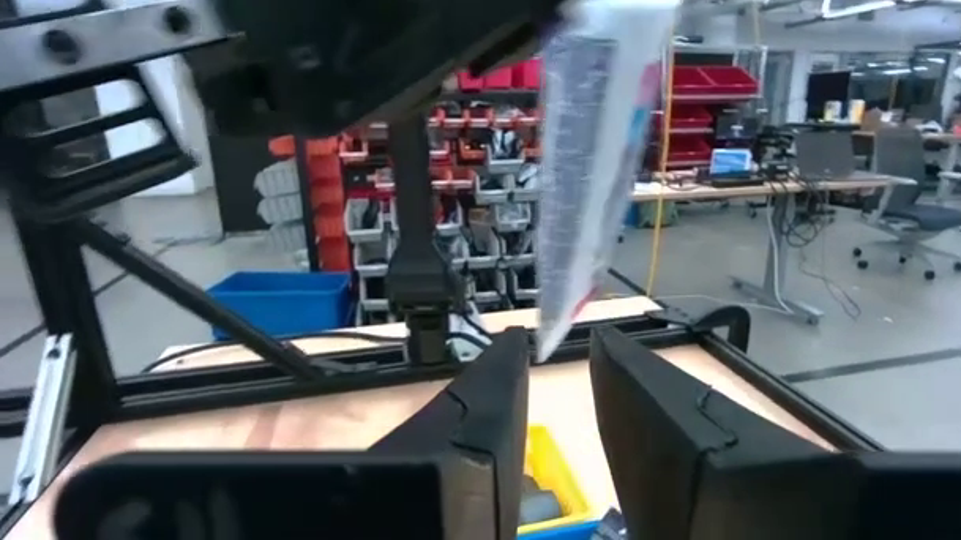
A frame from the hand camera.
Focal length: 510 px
From the tips of the fingers, how far is it to the hanging packet located at (597,146)? A rough figure will do.
Roughly 4 centimetres.
